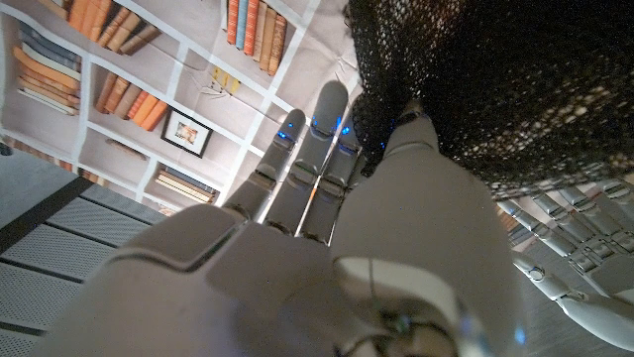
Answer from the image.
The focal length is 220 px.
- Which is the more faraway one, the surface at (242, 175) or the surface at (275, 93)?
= surface at (242, 175)
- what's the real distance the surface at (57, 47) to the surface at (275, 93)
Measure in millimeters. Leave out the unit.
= 470
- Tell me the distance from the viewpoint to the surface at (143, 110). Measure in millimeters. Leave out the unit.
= 542
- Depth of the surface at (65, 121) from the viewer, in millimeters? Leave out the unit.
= 560
